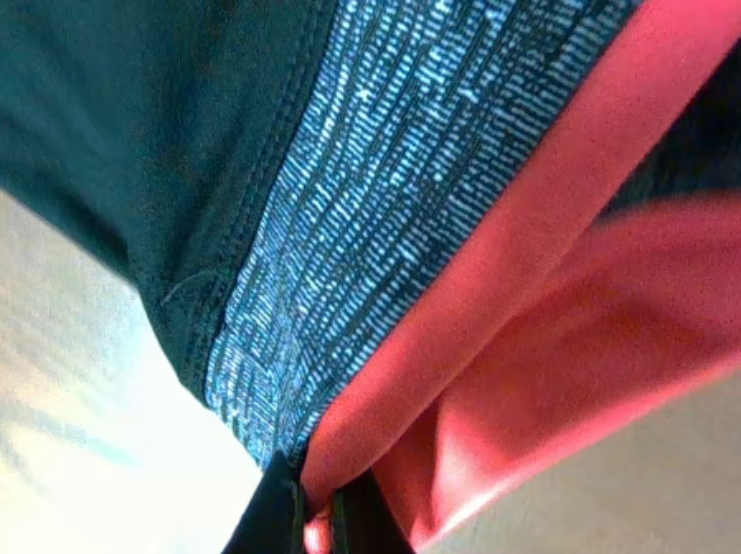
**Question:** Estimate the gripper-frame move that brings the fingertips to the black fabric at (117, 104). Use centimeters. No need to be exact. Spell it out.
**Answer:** left six centimetres, up six centimetres, forward nine centimetres

